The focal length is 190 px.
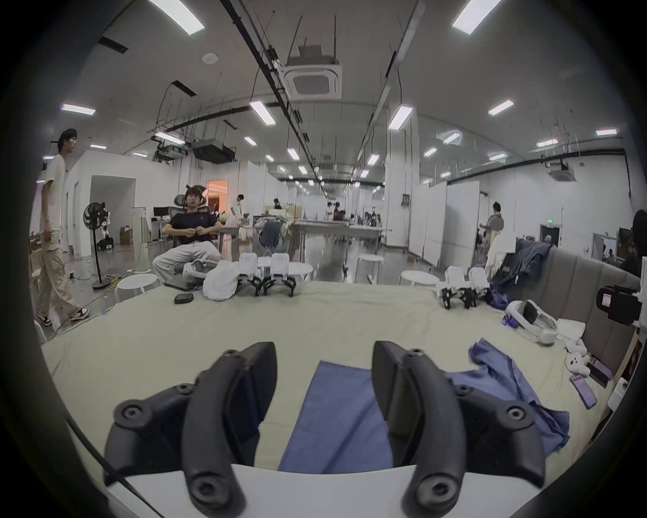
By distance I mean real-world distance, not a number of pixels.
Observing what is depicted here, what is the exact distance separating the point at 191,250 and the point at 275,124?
447.7 centimetres

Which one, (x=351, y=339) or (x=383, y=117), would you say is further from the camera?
(x=383, y=117)

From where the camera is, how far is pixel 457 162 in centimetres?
606.5

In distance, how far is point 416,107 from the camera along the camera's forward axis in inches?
182.16

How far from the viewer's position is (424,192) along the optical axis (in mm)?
4311

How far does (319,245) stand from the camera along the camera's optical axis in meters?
6.236

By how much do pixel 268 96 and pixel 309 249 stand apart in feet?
15.128

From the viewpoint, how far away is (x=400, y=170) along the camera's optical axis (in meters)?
5.454

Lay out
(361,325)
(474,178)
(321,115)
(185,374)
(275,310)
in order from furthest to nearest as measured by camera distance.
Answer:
(474,178)
(321,115)
(275,310)
(361,325)
(185,374)

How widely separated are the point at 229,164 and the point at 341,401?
796.3 centimetres

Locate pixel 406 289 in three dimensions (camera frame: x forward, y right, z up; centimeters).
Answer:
(99.3, 45.9, -16.7)

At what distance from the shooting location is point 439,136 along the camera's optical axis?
5.397 meters

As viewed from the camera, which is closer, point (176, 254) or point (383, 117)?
point (176, 254)

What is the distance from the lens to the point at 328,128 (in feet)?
20.830

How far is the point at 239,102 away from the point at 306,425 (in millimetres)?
7054

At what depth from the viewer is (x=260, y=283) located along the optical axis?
860 mm

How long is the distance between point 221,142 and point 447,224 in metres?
7.377

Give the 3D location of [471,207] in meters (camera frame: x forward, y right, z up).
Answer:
(2.682, 2.659, 0.936)

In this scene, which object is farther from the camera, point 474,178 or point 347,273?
point 474,178

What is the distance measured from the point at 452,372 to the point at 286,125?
7701 mm

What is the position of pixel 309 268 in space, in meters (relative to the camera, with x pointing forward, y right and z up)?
(1.449, -0.114, -0.069)

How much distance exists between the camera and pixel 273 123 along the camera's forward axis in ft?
13.679

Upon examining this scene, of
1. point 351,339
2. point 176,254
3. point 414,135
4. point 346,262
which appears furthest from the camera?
point 414,135
